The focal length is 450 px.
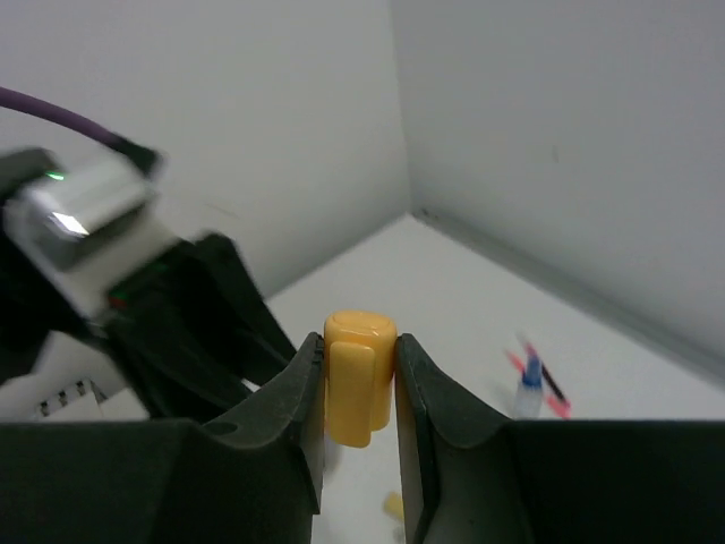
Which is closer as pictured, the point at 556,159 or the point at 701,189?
the point at 701,189

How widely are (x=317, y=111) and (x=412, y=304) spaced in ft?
1.322

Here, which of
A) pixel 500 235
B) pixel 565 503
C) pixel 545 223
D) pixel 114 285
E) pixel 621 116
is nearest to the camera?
pixel 565 503

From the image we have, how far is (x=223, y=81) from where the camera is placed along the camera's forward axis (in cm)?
71.3

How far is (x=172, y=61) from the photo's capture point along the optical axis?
65.8 cm

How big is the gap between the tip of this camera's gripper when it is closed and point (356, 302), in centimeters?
66.4

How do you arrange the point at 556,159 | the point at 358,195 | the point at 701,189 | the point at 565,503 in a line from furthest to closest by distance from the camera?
1. the point at 358,195
2. the point at 556,159
3. the point at 701,189
4. the point at 565,503

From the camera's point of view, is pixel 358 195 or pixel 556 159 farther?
pixel 358 195

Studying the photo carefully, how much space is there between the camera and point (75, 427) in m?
0.034

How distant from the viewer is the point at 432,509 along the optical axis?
0.230ft

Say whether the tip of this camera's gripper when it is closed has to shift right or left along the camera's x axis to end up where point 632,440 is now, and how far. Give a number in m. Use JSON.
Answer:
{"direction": "right", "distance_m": 0.022}

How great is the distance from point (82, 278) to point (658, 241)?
70.2cm

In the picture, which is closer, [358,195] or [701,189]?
[701,189]

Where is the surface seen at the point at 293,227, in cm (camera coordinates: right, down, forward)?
(-15.5, -10.0, 93.2)

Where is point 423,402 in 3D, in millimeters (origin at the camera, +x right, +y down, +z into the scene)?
(11, 25, 88)

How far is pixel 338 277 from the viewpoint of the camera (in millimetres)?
871

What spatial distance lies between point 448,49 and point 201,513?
0.854 metres

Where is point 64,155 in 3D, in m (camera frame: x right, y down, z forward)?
(-0.439, -0.172, 0.636)

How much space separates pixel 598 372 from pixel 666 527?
68.8cm

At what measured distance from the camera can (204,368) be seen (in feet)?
0.685

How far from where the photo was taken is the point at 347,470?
23.03 inches

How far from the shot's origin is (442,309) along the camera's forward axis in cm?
76.5

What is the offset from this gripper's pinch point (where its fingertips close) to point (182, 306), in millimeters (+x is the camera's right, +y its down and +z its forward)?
(-90, -8, 72)

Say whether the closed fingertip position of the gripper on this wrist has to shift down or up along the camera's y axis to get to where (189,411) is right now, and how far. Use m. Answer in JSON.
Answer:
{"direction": "down", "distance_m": 0.046}

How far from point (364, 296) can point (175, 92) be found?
454 mm

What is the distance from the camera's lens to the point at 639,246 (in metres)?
0.661

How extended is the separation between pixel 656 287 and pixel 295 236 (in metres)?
0.661
